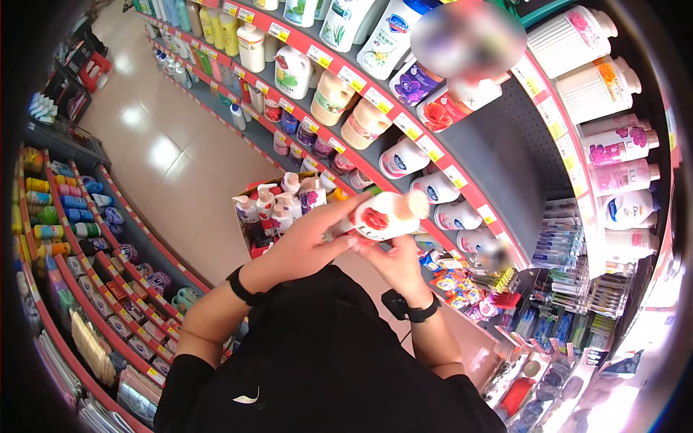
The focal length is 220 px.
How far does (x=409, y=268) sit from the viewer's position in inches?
12.98

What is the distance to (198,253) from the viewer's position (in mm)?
1199

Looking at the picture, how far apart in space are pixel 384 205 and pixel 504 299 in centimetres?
164.0

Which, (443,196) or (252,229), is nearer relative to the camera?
(443,196)

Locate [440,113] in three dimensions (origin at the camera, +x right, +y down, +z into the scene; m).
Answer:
(0.169, -0.195, 0.358)

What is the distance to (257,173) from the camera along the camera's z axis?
122.1cm

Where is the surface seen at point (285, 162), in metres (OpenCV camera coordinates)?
(-0.384, -0.323, 1.237)

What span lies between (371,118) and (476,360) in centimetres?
292.4

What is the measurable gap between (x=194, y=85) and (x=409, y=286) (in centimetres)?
169.8

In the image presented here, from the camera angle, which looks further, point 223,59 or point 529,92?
point 223,59

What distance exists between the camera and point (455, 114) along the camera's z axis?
1.116ft

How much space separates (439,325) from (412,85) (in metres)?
0.44

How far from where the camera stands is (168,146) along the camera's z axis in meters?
1.14

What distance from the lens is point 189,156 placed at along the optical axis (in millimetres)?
1191

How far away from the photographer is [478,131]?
45.7 centimetres

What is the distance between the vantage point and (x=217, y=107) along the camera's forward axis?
3.523 ft

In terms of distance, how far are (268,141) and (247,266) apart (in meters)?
1.09

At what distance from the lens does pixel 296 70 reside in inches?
19.31

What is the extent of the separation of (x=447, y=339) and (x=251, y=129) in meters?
1.35

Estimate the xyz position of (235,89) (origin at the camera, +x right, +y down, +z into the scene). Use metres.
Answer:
(-0.525, -0.589, 0.790)
